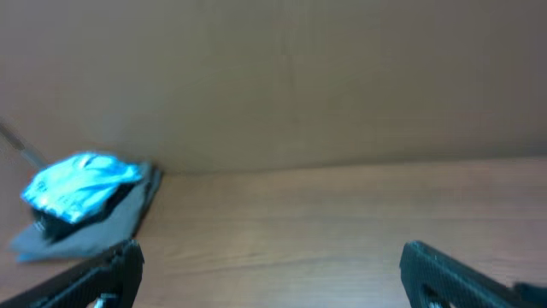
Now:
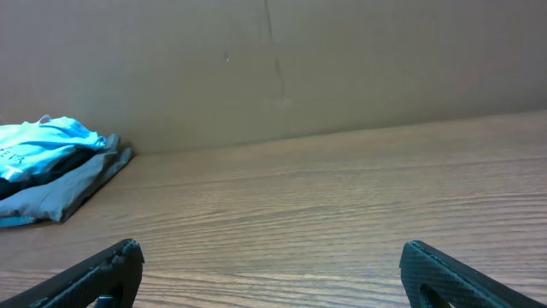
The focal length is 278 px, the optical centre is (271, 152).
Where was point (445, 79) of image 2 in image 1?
[439, 133]
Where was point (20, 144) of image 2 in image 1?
[75, 191]
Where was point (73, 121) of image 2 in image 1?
[111, 160]
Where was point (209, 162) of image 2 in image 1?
[235, 193]
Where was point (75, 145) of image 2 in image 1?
[118, 184]
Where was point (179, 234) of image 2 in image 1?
[228, 277]
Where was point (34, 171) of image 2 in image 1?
[92, 212]
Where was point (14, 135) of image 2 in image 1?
[67, 178]
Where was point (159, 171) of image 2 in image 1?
[191, 199]
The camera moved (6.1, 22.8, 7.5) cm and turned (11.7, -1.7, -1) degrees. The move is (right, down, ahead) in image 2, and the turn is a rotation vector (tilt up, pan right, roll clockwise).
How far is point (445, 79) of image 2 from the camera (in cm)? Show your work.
Match in image 1: (439, 133)
Lens distortion: small
Without the rotation = (439, 133) rotated by (-11.7, 1.7, 1) degrees = (452, 193)
Parallax in y = 193 - 79 = 114 px
Pixels from centre = 193 - 152 = 41 px
Depth = (focal length * move down - pixels from centre * move ahead) / parallax = (278 * 22.8 - 41 * 7.5) / 114 = (6338.4 - 307.5) / 114 = 6030.9 / 114 = 52.9 cm
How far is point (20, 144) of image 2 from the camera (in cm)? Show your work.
Match in image 1: (75, 191)
Lens distortion: small
Without the rotation = (75, 191) rotated by (-11.7, 1.7, 1) degrees = (77, 246)
Parallax in y = 246 - 144 = 102 px
Pixels from centre = 246 - 152 = 94 px
Depth = (focal length * move down - pixels from centre * move ahead) / parallax = (278 * 22.8 - 94 * 7.5) / 102 = (6338.4 - 705) / 102 = 5633.4 / 102 = 55.2 cm
